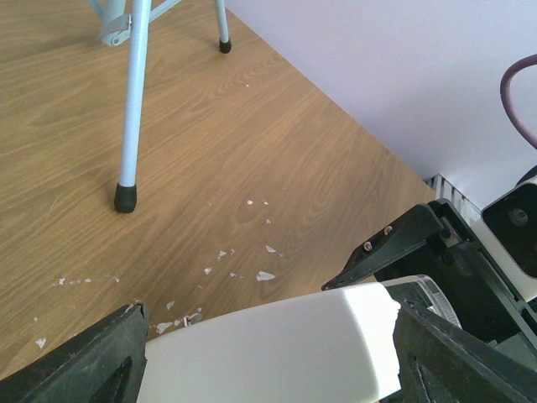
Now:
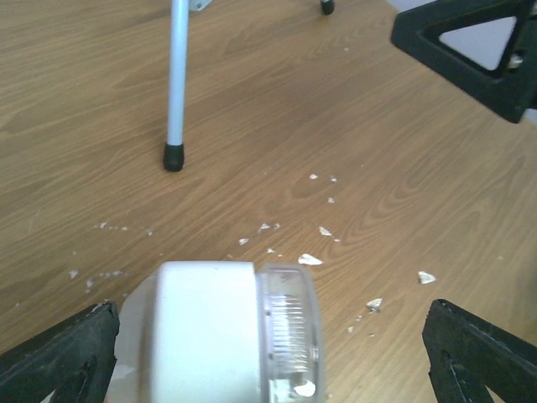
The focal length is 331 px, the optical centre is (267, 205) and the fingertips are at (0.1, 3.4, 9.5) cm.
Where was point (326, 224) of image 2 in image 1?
[270, 242]
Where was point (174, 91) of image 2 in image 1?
[131, 133]
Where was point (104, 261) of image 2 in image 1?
[74, 320]
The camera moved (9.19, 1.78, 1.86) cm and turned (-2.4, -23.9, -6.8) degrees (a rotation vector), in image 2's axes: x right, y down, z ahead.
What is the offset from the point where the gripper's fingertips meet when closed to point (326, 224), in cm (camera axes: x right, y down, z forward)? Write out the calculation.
In image 1: (270, 242)
Lens distortion: small
Corrected for the turn = (270, 242) rotated by (2.4, 23.9, 6.8) degrees = (412, 240)
Disparity in x = 412 - 326 = 86 px
Pixels from centre = 412 - 267 = 145 px
Depth = (focal length · move right - pixels from centre · move ahead) / disparity = (331 · 9.19 - 145 · 1.86) / 86 = (3041.89 - 269.7) / 86 = 2772.19 / 86 = 32.2 cm
Right of the camera = (x - centre x) · depth / focal length = (326 - 267) · 32.2 / 331 = 5.7 cm
Down from the camera = (y - centre y) · depth / focal length = (224 - 205) · 32.2 / 331 = 1.8 cm
From the fingertips = (right, down, depth) - fingertips = (5.7, 1.8, 32.2) - (0.1, 3.4, 9.5) = (5.6, -1.6, 22.7) cm
Would closing now pinch that exact spot? no
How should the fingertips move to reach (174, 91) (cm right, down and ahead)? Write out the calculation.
In image 1: (131, 133)
Lens distortion: small
Corrected for the turn = (131, 133) rotated by (2.4, 23.9, 6.8) degrees = (285, 117)
Disparity in x = 285 - 174 = 111 px
Pixels from centre = 285 - 267 = 18 px
Depth = (focal length · move right - pixels from centre · move ahead) / disparity = (331 · 9.19 - 18 · 1.86) / 111 = (3041.89 - 33.48) / 111 = 3008.41 / 111 = 27.1 cm
Right of the camera = (x - centre x) · depth / focal length = (174 - 267) · 27.1 / 331 = -7.6 cm
Down from the camera = (y - centre y) · depth / focal length = (91 - 205) · 27.1 / 331 = -9.3 cm
From the fingertips = (right, down, depth) - fingertips = (-7.6, -9.3, 27.1) - (0.1, 3.4, 9.5) = (-7.7, -12.7, 17.6) cm
Would closing now pinch that exact spot? no
